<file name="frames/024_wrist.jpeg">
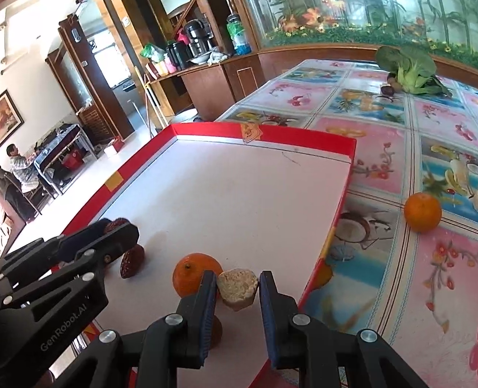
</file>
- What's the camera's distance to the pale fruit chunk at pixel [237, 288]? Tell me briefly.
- It's about 106 millimeters away.
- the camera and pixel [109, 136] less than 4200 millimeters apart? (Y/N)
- Y
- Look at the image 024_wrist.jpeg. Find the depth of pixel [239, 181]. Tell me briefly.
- I'd say 215 millimeters.
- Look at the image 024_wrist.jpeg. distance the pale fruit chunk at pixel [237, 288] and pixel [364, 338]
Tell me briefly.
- It's about 67 millimeters.
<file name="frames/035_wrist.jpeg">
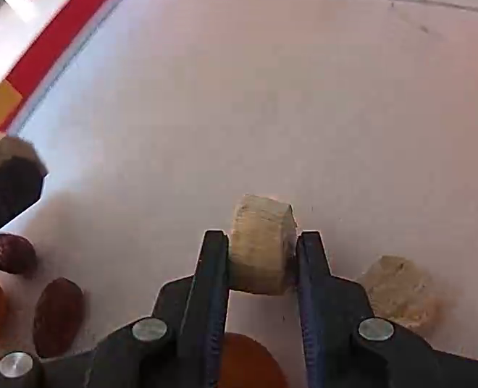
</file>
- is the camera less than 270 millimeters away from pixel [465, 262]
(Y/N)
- Y
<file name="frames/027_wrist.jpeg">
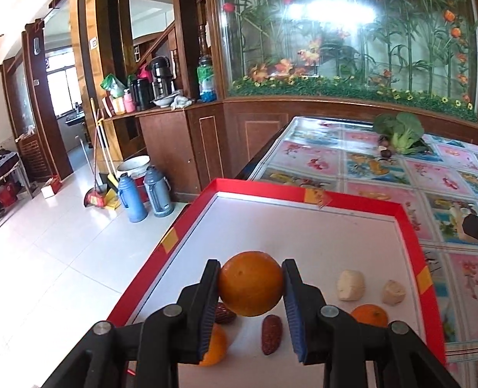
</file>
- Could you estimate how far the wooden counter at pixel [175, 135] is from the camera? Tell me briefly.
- 1448 millimeters, roughly.
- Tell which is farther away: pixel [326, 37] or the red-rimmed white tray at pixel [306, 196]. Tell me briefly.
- Pixel [326, 37] is the more distant one.
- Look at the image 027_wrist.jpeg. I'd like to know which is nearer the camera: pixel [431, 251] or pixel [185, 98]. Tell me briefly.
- The closer one is pixel [431, 251].
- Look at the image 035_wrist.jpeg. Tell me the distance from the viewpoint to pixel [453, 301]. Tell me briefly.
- 109 millimeters, roughly.
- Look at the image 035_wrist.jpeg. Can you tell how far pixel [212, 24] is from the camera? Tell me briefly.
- 204 millimeters, roughly.
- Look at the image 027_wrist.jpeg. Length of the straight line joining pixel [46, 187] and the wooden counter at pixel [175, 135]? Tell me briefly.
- Approximately 2117 millimeters.
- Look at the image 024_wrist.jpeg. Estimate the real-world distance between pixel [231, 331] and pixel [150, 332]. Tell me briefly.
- About 68 millimeters.
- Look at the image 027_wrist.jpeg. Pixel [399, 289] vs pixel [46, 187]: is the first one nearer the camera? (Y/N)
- Y
